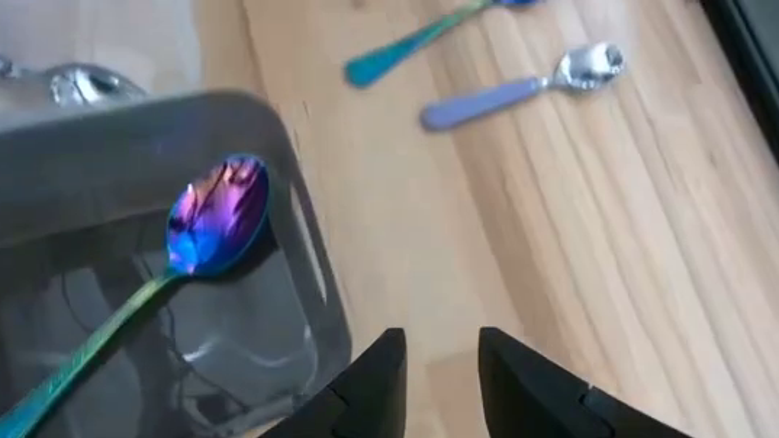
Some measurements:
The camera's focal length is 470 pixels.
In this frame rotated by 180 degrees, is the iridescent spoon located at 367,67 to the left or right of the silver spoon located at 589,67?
right
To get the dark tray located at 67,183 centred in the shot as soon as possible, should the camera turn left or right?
left
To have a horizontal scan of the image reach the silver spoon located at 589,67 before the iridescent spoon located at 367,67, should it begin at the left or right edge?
right
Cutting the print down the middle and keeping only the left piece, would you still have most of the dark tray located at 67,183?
yes
